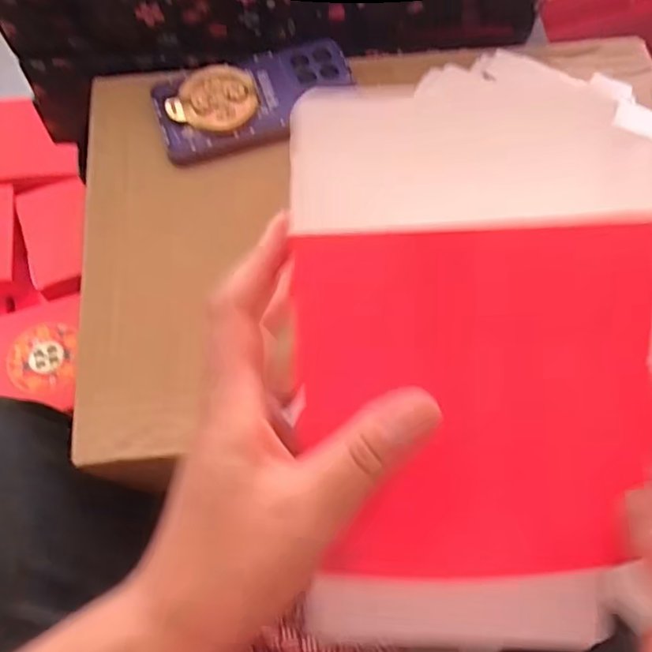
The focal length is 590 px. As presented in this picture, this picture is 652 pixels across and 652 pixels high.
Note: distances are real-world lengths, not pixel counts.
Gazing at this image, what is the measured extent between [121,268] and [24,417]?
4.50 inches

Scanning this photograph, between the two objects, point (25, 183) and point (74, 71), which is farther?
point (25, 183)

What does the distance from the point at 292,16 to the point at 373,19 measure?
6.7cm

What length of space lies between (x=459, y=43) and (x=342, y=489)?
0.443 m

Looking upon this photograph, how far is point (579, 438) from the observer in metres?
0.210

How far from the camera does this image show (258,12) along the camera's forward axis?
467mm

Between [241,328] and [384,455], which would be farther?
[241,328]

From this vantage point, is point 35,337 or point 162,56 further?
point 35,337

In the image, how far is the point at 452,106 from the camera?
17.75 inches

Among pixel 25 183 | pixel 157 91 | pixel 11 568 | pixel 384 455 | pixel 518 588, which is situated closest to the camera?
pixel 384 455

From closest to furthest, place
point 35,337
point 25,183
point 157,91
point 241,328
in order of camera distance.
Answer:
1. point 241,328
2. point 157,91
3. point 35,337
4. point 25,183

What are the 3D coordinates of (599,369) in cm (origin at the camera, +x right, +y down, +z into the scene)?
(9.5, 1.5, 20.7)

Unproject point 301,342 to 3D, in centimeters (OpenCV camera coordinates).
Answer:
(-0.8, 0.6, 20.9)

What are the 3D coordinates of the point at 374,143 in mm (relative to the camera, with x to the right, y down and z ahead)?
(36, -134, 438)

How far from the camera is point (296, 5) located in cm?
47.0

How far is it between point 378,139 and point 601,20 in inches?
25.18

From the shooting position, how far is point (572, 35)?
859 mm

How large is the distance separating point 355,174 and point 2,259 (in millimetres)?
486

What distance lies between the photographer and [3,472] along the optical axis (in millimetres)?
346

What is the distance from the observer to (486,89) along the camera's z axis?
18.00 inches

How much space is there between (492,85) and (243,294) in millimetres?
340

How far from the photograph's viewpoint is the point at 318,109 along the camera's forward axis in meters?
0.443

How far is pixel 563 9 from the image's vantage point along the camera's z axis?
833mm
